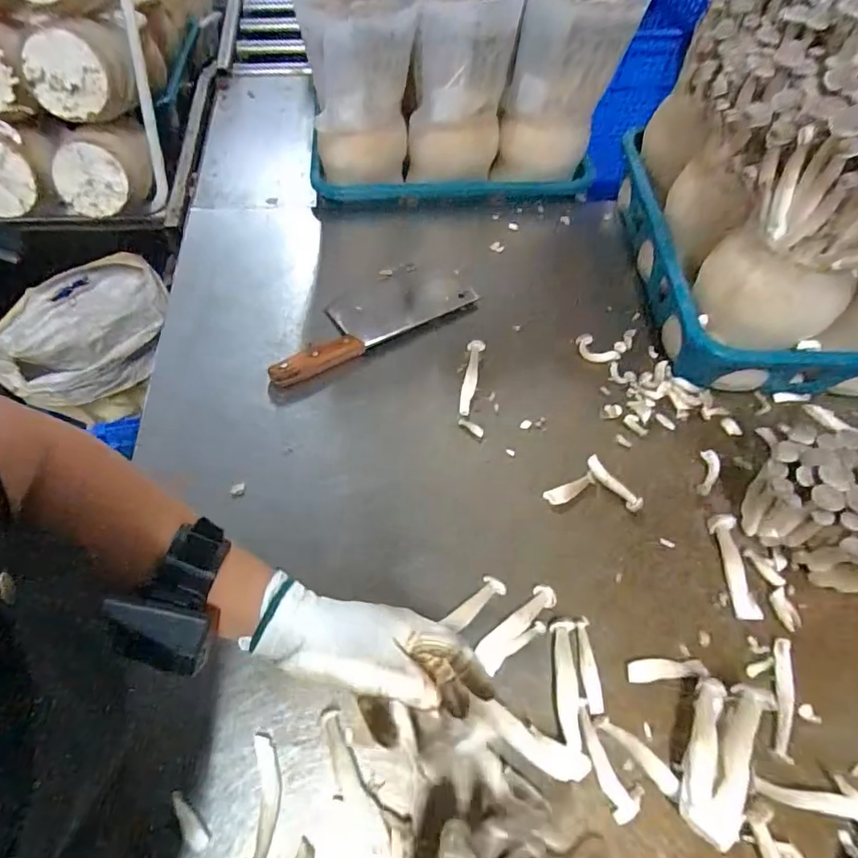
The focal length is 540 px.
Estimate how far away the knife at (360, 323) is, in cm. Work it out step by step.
Edge pixels: (268, 386), (475, 291)
Physical size parallel to the image plane: about 29.6 cm
Apparent size = sqrt((475 - 268)^2 + (386 - 291)^2) = 228 px
Depth = focal length * physical size / apparent size = 540 * 29.6 / 228 = 70.1 cm
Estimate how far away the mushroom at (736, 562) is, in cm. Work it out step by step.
Edge pixels: (718, 516), (751, 622)
Physical size parallel to the image plane: about 10.9 cm
Apparent size = sqrt((751 - 718)^2 + (622 - 516)^2) = 111 px
Depth = focal length * physical size / apparent size = 540 * 10.9 / 111 = 53.0 cm
